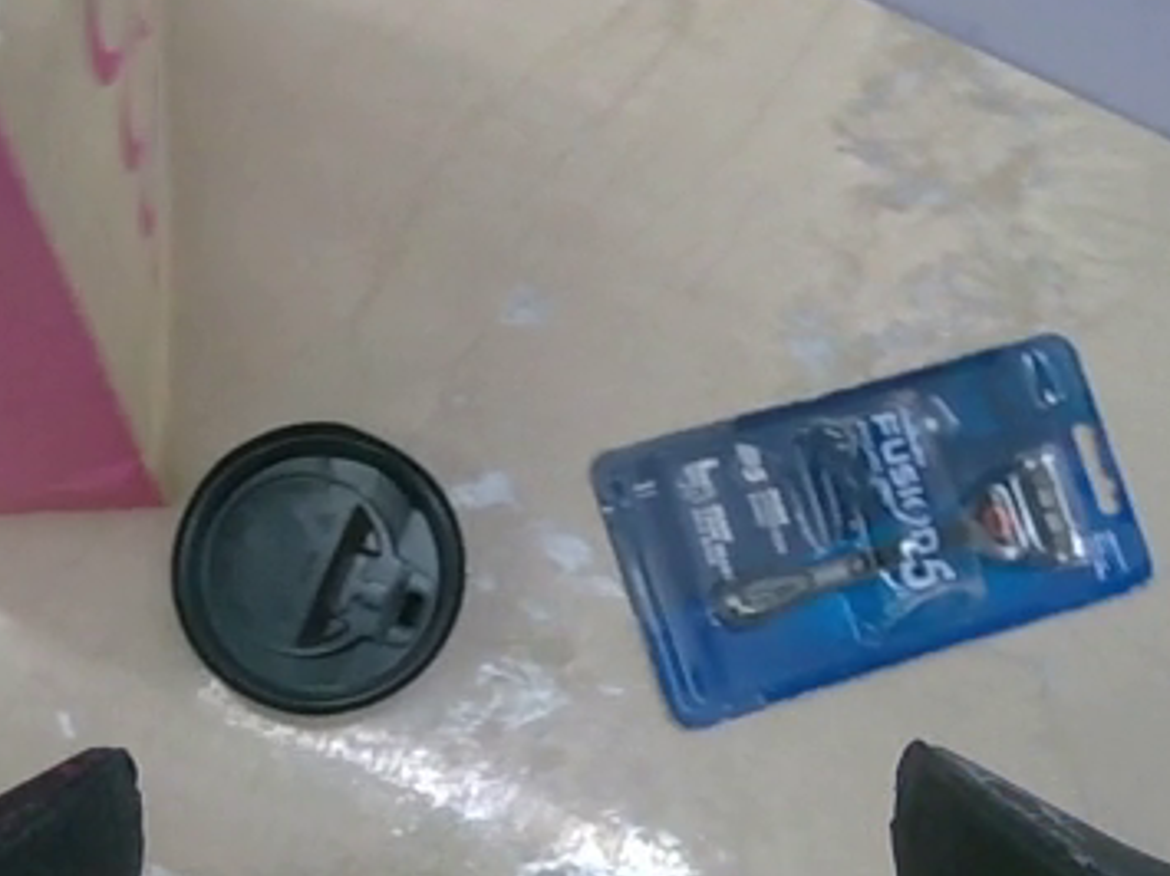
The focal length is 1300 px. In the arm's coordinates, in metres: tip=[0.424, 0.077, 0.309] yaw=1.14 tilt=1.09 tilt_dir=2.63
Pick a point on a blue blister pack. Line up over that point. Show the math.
Blue blister pack: pixel (855, 531)
Spot straight below the gripper: (399, 850)
Offset right in the picture: about 0.162 m
Offset up in the picture: about 0.115 m
Picture right, in the arm's axes = (cos(yaw), sin(yaw)) = (cos(1.14), sin(1.14)) = (0.418, 0.909)
Picture up, in the arm's axes = (-sin(yaw), cos(yaw)) = (-0.909, 0.418)
Move = offset right * picture right + offset up * picture up = 0.162 * (0.418, 0.909) + 0.115 * (-0.909, 0.418) = (-0.037, 0.195) m
Goal = tip + move = (0.424, 0.077) + (-0.037, 0.195) = (0.387, 0.272) m
Distance to move = sqrt((-0.037)^2 + 0.195^2) = 0.198 m
Already lined up (within 0.02 m)? 0.198 >= 0.02, so no
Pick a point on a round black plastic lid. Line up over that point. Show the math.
Round black plastic lid: pixel (321, 548)
Spot straight below the gripper: (399, 850)
Offset right in the picture: about -0.029 m
Offset up in the picture: about 0.096 m
Picture right, in the arm's axes = (cos(yaw), sin(yaw)) = (cos(1.14), sin(1.14)) = (0.418, 0.909)
Picture up, in the arm's axes = (-sin(yaw), cos(yaw)) = (-0.909, 0.418)
Move = offset right * picture right + offset up * picture up = -0.029 * (0.418, 0.909) + 0.096 * (-0.909, 0.418) = (-0.099, 0.014) m
Goal = tip + move = (0.424, 0.077) + (-0.099, 0.014) = (0.325, 0.091) m
Distance to move = sqrt((-0.099)^2 + 0.014^2) = 0.100 m
Already lined up (within 0.02 m)? 0.100 >= 0.02, so no
